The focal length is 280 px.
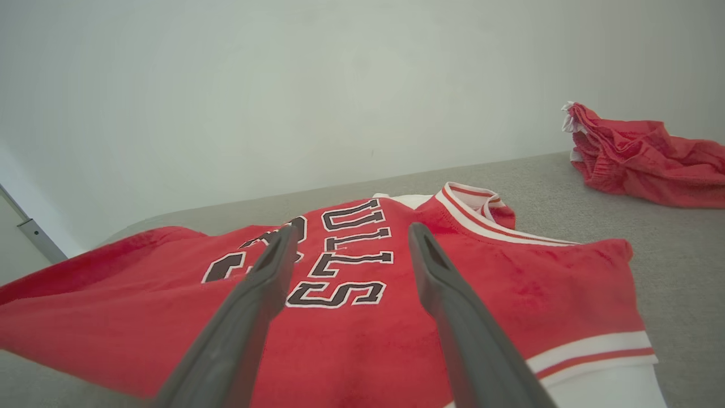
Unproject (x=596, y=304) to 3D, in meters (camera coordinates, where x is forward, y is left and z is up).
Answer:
(0.155, -0.132, -0.044)

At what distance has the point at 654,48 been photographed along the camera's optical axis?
1.439 feet

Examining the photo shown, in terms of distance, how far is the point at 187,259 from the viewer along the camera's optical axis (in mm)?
289

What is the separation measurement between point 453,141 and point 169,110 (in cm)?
66.1

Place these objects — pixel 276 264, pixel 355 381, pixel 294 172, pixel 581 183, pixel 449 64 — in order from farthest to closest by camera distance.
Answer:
pixel 294 172 → pixel 449 64 → pixel 581 183 → pixel 355 381 → pixel 276 264

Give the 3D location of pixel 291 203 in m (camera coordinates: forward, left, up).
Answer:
(0.442, 0.113, 0.036)

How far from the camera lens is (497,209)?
236 millimetres

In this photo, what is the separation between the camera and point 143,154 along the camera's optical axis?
72.8cm

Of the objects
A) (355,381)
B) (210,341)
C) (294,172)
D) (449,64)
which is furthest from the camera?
(294,172)

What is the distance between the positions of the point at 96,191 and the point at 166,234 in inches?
30.01

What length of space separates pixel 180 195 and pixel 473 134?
0.764m

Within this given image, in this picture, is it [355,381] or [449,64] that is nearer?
[355,381]

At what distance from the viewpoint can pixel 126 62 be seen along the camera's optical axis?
0.613 m

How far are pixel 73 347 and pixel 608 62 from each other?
78.1 cm

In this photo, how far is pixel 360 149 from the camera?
24.29 inches

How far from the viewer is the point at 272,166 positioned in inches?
26.59

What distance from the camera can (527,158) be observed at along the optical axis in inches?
16.41

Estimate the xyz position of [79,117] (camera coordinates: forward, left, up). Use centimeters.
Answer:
(70.7, 75.6, 29.2)

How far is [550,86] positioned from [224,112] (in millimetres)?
669

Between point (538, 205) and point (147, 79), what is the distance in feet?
2.700

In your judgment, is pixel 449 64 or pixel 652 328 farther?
pixel 449 64

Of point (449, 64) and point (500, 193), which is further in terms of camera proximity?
point (449, 64)

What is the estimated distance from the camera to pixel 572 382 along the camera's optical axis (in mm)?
138
